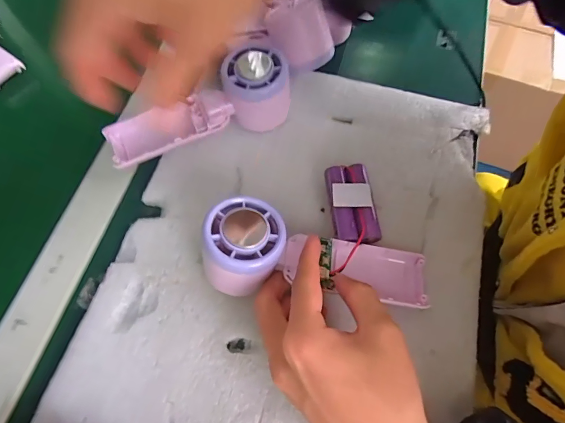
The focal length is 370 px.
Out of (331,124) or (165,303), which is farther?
(331,124)

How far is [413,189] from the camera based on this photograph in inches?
12.36

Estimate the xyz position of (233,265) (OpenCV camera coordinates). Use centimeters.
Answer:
(-3.1, 3.4, 23.1)

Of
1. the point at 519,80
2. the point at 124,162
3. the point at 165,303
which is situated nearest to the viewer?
the point at 165,303

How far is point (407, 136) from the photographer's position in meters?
0.342

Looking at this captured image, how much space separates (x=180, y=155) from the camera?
32.9 cm

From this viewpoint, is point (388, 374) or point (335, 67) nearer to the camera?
point (388, 374)

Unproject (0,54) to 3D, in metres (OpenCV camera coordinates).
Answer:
(-0.288, -0.161, 0.376)

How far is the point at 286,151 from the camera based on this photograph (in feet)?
1.091

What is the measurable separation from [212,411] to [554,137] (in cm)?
32.1

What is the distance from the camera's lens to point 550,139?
0.288m

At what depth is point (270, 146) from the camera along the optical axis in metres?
0.334

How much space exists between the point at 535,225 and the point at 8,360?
40.4 centimetres

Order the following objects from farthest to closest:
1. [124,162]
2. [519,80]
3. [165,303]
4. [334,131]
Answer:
[519,80] → [334,131] → [124,162] → [165,303]

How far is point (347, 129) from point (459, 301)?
0.174 meters

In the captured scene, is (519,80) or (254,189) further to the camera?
(519,80)

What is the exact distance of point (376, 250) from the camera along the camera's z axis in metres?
0.285

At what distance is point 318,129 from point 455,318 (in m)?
0.195

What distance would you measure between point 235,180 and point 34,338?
0.644ft

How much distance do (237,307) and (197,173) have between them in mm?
123

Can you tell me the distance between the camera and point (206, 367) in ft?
0.853

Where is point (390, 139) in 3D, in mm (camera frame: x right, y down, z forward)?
(100, -66, 339)

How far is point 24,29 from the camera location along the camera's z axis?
642 millimetres
